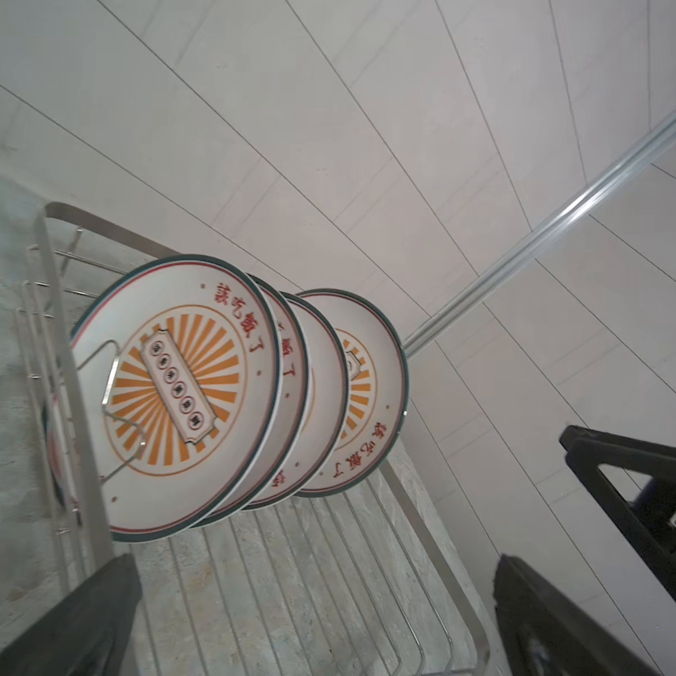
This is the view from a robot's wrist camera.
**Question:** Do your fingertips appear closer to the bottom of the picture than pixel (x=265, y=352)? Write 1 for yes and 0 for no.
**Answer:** 1

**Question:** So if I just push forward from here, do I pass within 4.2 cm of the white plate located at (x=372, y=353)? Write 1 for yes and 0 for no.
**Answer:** 0

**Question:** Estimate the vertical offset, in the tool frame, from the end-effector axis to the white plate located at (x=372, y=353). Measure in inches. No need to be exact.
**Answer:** down by 3 in

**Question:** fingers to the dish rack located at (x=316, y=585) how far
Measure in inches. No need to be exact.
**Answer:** 13 in

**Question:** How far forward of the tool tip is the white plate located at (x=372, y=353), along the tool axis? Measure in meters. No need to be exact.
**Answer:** 0.28 m

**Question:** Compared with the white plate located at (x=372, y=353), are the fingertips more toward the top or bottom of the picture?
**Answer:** bottom

